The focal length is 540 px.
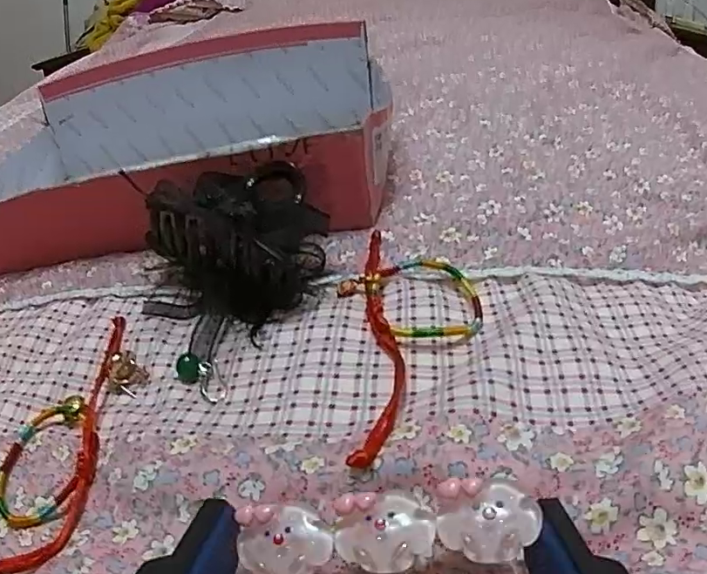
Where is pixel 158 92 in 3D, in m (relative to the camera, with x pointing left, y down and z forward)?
(0.151, -0.155, 0.380)

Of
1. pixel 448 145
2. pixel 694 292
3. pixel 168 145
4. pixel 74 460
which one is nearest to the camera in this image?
pixel 74 460

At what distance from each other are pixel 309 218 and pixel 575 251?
119 millimetres

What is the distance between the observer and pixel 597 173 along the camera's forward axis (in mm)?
297

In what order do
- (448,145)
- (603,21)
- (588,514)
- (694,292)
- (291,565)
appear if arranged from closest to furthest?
(291,565), (588,514), (694,292), (448,145), (603,21)

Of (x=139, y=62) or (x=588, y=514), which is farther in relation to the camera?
(x=139, y=62)

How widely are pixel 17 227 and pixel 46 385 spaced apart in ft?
0.405

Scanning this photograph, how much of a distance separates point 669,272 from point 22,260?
0.344 meters

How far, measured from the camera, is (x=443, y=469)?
136 mm

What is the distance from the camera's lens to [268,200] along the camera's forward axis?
227mm

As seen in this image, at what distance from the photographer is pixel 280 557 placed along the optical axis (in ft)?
0.319

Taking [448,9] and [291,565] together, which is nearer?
[291,565]

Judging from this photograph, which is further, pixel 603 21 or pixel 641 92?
pixel 603 21

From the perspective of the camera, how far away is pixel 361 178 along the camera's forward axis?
25.0 cm

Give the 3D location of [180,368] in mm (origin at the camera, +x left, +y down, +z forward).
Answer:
(63, 28, 187)

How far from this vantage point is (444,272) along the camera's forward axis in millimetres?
223

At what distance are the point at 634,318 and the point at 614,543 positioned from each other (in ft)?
0.344

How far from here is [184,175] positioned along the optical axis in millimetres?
243

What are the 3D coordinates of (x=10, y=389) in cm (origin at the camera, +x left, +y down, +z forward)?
(14.4, 3.7, 18.7)

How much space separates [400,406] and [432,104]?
1.034 ft

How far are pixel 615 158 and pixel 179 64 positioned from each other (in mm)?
314

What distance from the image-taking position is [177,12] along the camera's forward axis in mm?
1366

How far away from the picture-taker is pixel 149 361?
196mm
